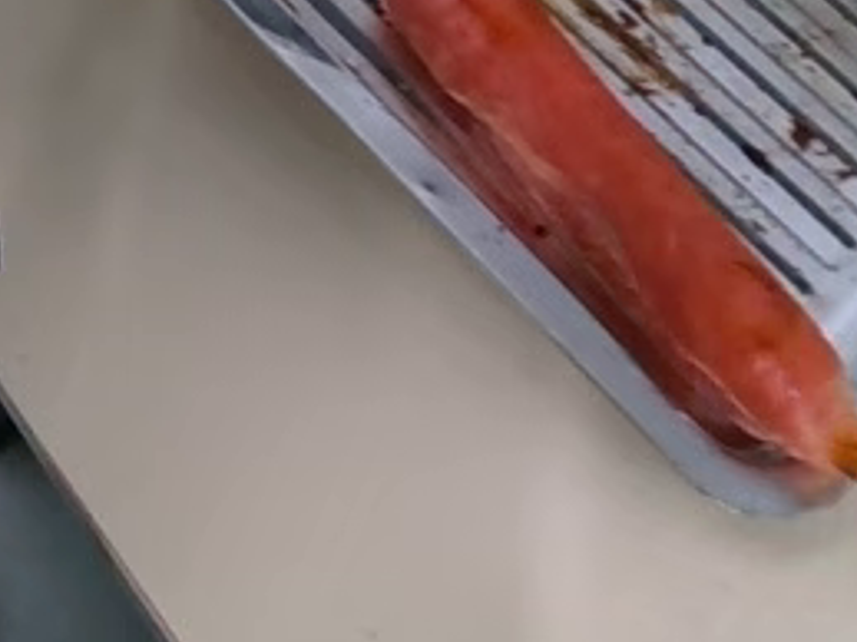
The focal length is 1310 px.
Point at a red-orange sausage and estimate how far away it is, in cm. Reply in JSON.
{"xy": [722, 339], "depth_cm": 19.6}
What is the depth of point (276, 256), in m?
0.22
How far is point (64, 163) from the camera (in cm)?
23.8
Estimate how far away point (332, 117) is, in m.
0.24
